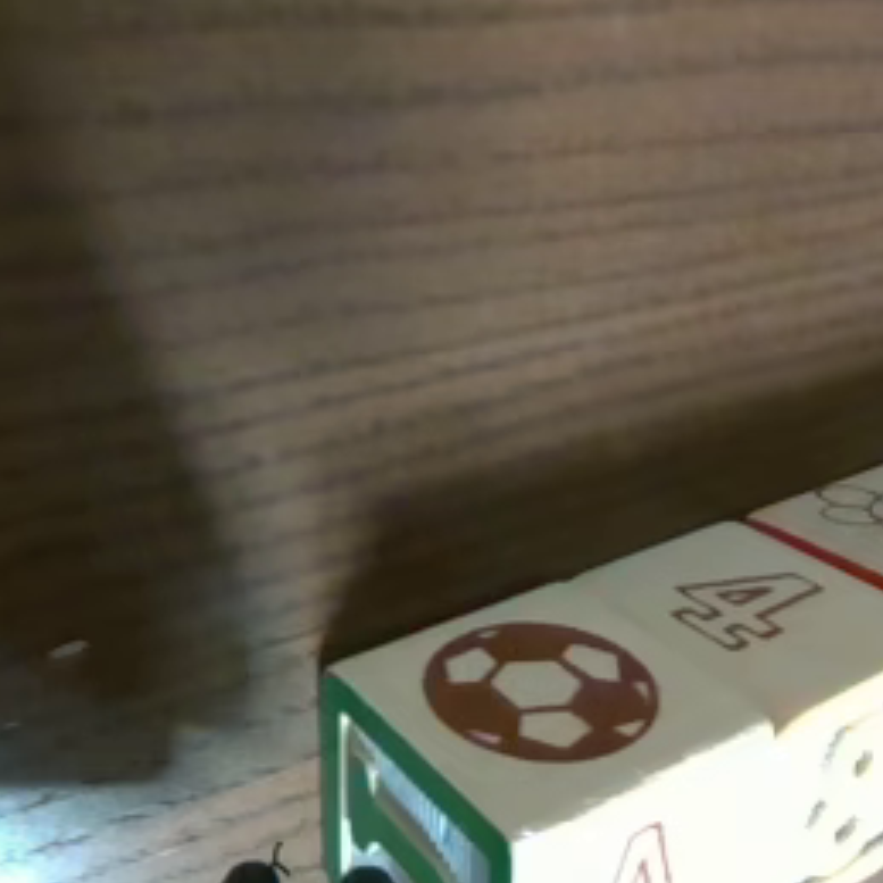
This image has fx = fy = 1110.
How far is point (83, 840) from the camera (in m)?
0.10
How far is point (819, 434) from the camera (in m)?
0.14
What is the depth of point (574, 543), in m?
0.12
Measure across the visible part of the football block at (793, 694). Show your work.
Actual size ≈ 4.1 cm
Opposite edges: (706, 529), (882, 863)
Size in pixels = sqrt((882 - 706)^2 + (863 - 529)^2) = 378 px
